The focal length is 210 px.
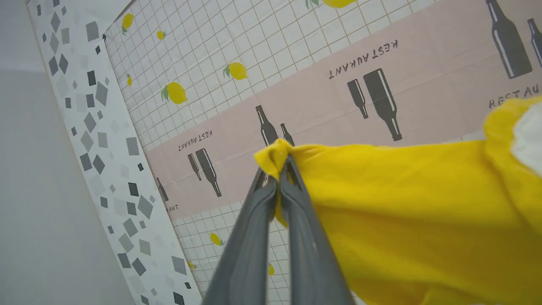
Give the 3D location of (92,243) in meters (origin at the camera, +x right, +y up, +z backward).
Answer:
(-0.862, -0.483, -0.957)

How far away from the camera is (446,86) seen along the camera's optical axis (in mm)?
468

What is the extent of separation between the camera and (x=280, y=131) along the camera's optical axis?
62.2 centimetres

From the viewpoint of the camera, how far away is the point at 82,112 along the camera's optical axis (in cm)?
93.0

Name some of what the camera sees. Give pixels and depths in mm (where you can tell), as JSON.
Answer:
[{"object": "yellow shirt", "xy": [402, 211]}, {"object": "papered wall", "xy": [321, 97], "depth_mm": 571}]

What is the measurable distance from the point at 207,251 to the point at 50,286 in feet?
2.314

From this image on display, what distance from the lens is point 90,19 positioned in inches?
32.68

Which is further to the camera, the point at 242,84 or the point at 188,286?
the point at 188,286

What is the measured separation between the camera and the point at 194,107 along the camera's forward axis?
71.0 cm

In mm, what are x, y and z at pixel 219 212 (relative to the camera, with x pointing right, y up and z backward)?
(-183, -243, -735)

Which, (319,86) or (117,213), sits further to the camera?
(117,213)

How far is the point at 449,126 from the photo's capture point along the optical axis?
1.544 ft

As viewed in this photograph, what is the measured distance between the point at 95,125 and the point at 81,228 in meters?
0.499

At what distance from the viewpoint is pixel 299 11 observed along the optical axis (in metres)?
0.558

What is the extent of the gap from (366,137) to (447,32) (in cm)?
29.6

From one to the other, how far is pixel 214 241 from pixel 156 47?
734mm

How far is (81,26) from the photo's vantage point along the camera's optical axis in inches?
33.76

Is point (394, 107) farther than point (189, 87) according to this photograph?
No
